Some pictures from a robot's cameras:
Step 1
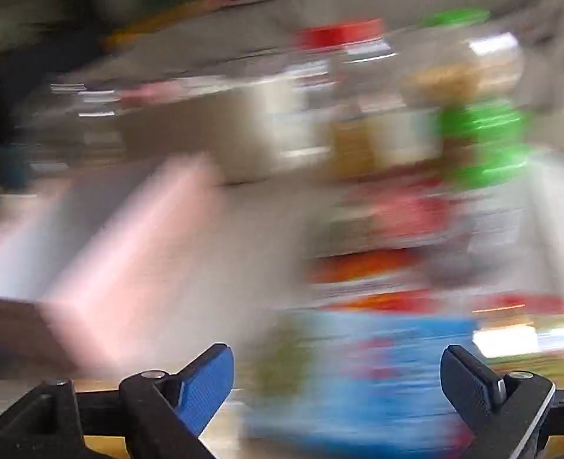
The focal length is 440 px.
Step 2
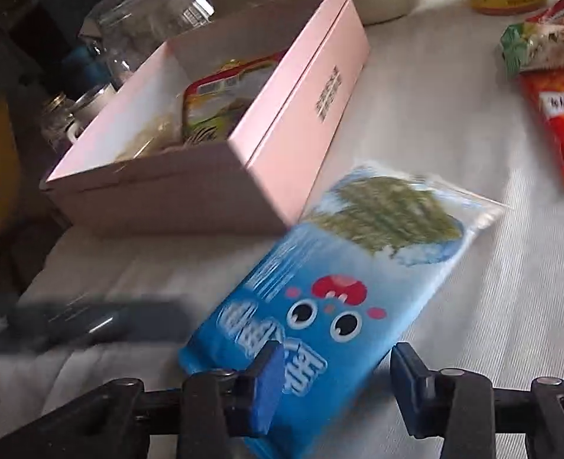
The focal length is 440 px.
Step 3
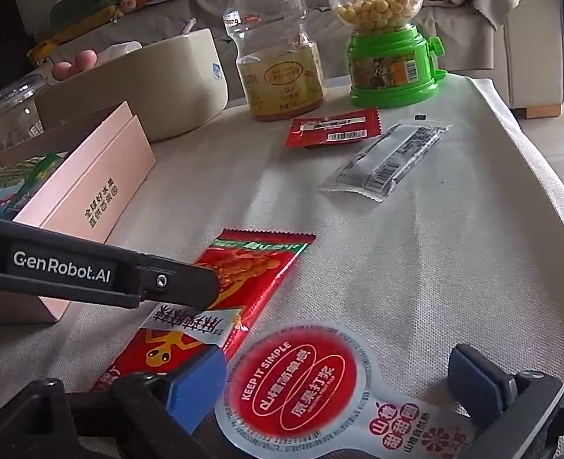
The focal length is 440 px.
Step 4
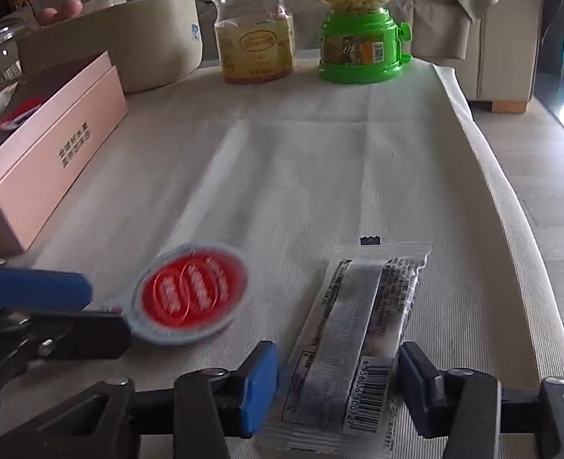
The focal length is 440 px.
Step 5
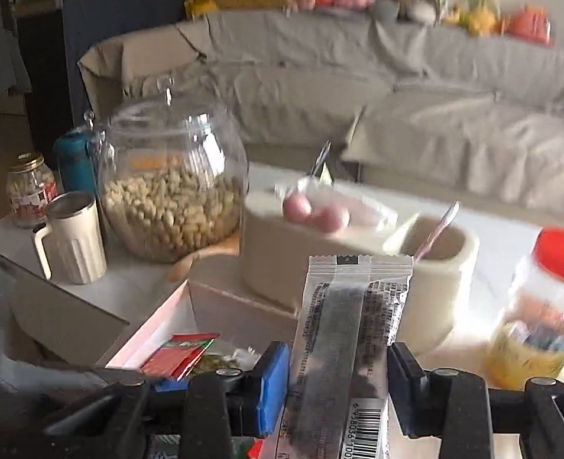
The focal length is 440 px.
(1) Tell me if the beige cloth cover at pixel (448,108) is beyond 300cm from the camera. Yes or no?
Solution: no
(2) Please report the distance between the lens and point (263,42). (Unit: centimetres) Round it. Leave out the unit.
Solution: 211
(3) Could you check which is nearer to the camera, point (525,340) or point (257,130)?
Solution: point (525,340)
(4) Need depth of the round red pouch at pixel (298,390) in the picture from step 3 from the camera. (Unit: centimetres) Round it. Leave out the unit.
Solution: 14
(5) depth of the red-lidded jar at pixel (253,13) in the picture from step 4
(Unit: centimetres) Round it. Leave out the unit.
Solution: 40
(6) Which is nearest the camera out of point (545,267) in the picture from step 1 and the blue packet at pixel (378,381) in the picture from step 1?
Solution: blue packet at pixel (378,381) in the picture from step 1
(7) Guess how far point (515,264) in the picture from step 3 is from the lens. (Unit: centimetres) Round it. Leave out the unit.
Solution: 18
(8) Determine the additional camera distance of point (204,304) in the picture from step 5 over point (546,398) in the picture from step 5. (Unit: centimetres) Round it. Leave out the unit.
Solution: 33
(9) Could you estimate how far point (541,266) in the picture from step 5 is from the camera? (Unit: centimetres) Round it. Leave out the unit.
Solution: 32
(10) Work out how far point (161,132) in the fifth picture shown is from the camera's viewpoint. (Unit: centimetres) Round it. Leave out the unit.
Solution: 68
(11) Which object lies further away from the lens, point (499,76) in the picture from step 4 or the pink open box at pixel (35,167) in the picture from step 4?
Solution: point (499,76) in the picture from step 4
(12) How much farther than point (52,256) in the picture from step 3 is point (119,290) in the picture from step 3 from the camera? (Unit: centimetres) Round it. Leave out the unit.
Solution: 2
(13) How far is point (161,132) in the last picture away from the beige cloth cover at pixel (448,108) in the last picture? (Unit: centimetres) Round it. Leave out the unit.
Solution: 115
